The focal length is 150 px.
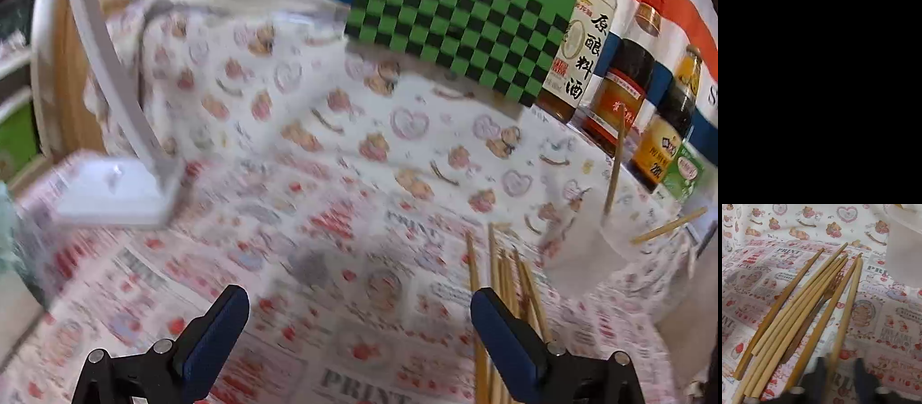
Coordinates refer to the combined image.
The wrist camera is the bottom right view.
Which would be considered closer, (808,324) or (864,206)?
(808,324)

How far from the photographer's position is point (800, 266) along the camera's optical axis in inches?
8.95

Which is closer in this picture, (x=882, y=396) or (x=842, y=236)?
(x=882, y=396)

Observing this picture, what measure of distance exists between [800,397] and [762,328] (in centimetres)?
10.1

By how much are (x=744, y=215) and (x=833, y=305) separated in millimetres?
316

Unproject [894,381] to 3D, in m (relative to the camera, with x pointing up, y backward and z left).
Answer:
(-0.067, -0.107, -0.063)

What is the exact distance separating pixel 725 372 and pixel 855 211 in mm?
283

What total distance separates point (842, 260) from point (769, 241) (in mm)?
197

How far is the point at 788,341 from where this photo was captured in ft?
0.450

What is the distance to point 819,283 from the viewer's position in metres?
0.188

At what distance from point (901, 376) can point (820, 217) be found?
26.7cm

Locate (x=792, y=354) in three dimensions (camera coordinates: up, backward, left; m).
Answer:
(-0.047, -0.133, 0.028)

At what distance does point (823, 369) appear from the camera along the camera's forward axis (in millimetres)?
99

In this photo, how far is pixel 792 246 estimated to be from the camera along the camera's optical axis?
0.910 ft

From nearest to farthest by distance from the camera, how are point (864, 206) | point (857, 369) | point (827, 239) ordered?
point (857, 369) < point (864, 206) < point (827, 239)

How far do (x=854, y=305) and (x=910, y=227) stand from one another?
0.357 ft

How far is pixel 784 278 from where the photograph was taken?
0.211 meters

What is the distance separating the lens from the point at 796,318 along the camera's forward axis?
0.510 feet

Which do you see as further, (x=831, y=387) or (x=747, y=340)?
(x=747, y=340)

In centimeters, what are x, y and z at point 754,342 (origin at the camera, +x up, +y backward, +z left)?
(-3.8, -14.1, 7.1)

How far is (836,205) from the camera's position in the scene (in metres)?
0.211

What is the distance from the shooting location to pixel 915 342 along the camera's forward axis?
0.422 ft

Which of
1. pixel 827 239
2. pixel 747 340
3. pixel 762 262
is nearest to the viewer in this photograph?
pixel 747 340
